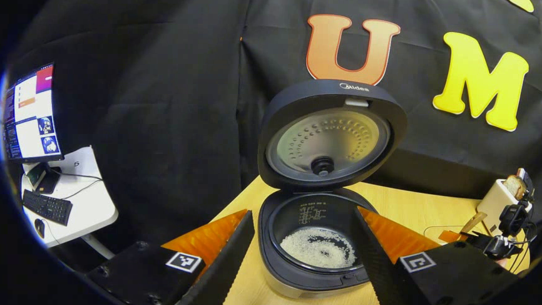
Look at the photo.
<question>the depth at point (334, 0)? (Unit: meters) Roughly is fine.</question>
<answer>0.45 meters</answer>
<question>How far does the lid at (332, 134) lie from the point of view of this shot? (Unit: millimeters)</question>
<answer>256 millimeters</answer>
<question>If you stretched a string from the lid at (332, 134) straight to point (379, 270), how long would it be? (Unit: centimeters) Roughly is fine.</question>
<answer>21 centimeters</answer>
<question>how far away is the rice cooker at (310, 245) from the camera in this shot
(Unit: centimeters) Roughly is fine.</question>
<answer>34 centimeters</answer>
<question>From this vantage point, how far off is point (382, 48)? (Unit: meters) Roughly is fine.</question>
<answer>0.44 meters</answer>
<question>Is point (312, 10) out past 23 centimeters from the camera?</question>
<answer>yes</answer>
